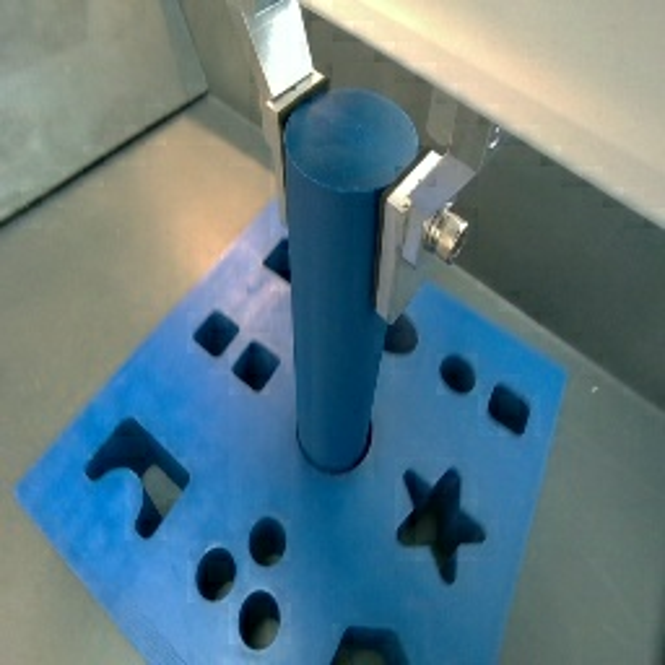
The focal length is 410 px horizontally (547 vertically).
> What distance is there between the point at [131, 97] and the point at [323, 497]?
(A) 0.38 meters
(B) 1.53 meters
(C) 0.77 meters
A
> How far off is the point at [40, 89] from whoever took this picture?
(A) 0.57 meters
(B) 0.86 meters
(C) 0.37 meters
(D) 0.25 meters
C
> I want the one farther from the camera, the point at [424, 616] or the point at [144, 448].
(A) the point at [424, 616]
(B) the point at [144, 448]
B
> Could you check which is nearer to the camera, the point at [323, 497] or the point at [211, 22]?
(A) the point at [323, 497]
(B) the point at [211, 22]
A
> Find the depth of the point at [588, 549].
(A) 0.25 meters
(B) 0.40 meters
A
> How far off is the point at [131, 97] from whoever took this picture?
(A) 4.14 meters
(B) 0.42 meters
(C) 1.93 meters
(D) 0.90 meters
B
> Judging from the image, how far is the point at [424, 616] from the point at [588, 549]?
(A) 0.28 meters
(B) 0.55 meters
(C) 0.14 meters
C
